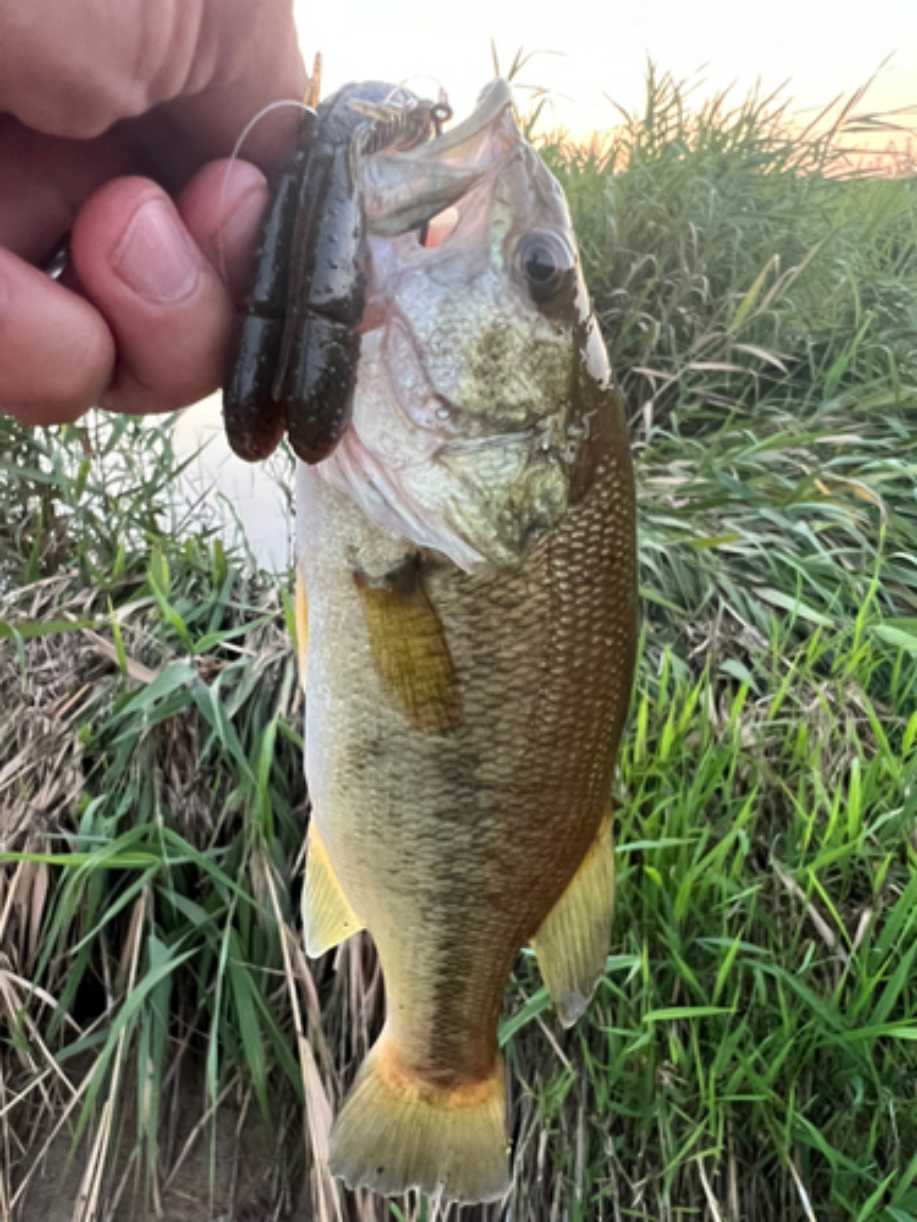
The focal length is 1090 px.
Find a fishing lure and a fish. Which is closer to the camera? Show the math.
Fishing lure: pixel (316, 277), depth ≈ 15.5 cm
Fish: pixel (463, 639), depth ≈ 19.2 cm
Compare the depths: 15.5 < 19.2
Answer: fishing lure
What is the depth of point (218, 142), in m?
0.185
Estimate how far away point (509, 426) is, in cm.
18.8
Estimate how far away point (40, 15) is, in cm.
14.4
